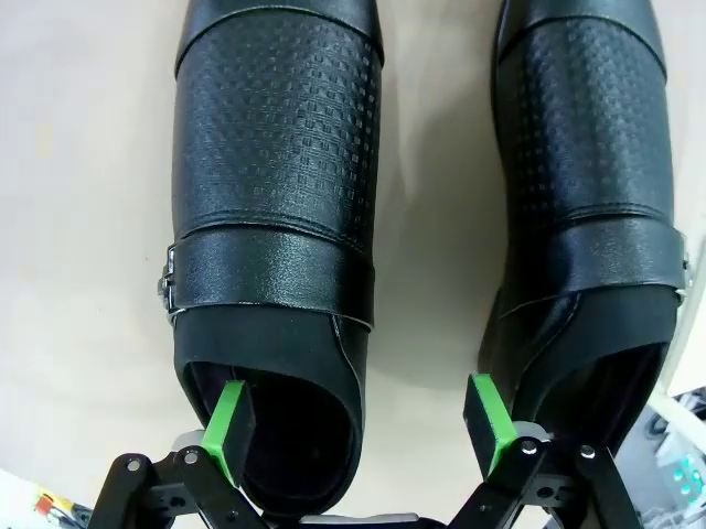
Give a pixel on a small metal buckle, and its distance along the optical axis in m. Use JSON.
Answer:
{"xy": [169, 289], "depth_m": 0.124}

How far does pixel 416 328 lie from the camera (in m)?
0.218

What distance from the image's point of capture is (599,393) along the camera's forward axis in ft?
0.510

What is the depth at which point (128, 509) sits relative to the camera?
0.073m

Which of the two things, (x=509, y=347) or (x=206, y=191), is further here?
(x=509, y=347)

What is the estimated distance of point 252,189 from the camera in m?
0.114

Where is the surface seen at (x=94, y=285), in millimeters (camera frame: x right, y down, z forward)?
(-162, 10, 213)

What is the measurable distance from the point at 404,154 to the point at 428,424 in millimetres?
178

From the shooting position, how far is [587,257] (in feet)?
0.363

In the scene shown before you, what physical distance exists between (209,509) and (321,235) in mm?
81

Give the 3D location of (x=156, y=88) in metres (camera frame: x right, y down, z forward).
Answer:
(-0.094, -0.086, 0.161)

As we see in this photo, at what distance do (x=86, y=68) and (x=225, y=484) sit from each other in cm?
20.1

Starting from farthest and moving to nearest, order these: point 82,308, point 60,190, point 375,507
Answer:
1. point 375,507
2. point 82,308
3. point 60,190

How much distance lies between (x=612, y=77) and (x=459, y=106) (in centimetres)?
7.1

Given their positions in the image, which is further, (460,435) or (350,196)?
(460,435)

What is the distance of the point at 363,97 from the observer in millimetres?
128

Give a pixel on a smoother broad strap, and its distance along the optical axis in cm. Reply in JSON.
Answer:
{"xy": [270, 277], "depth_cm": 11.3}

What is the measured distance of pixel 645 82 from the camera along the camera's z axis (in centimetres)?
10.7

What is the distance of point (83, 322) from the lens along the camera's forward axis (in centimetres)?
22.8
